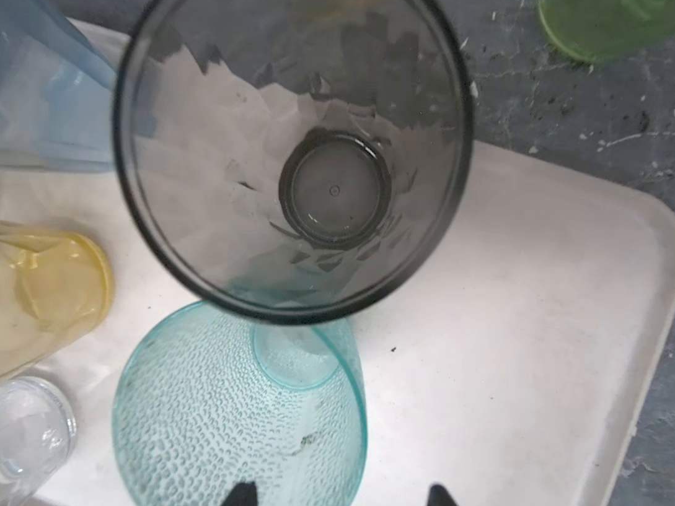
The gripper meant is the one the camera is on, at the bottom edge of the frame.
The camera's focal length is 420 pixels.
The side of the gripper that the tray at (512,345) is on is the right.
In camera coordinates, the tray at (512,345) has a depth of 23 cm.
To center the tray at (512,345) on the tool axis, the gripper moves 10 cm to the right and 5 cm down.
